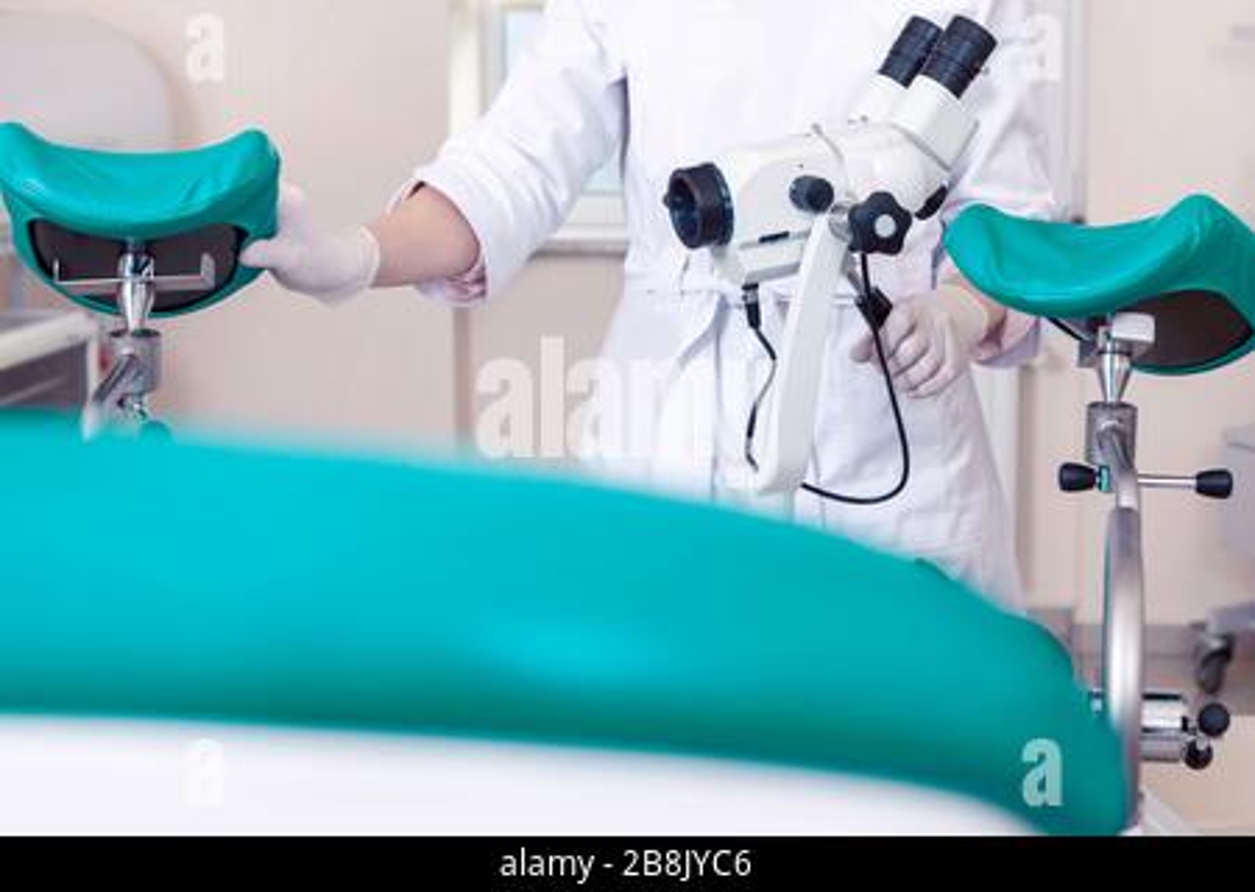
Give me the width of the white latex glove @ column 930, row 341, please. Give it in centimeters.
Roughly 8.3 centimeters.
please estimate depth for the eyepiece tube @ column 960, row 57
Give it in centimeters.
Roughly 229.9 centimeters.
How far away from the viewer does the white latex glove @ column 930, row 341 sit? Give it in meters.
Roughly 2.358 meters.
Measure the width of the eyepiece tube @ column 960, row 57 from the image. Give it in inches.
Roughly 1.7 inches.
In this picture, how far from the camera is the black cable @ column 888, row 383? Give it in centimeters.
Roughly 240.0 centimeters.
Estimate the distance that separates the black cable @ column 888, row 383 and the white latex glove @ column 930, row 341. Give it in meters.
Roughly 0.065 meters.
